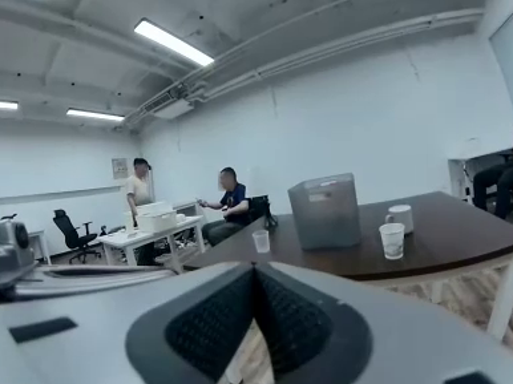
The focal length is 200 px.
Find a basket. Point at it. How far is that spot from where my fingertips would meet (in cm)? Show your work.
Where the fingertips would meet: at (242, 259), depth ~ 10.7 cm
Basket: at (323, 211), depth ~ 67.0 cm
Forward = object depth - fingertip depth = 67.0 - 10.7 = 56.3 cm
Right of the fingertips ~ 24.5 cm
Down from the fingertips ~ 11.1 cm
Total distance = sqrt(forward**2 + right**2 + down**2) = sqrt(56.3**2 + 24.5**2 + 11.1**2) = 62.4 cm
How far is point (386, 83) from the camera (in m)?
2.740
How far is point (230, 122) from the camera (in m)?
4.065
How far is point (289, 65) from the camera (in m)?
3.060
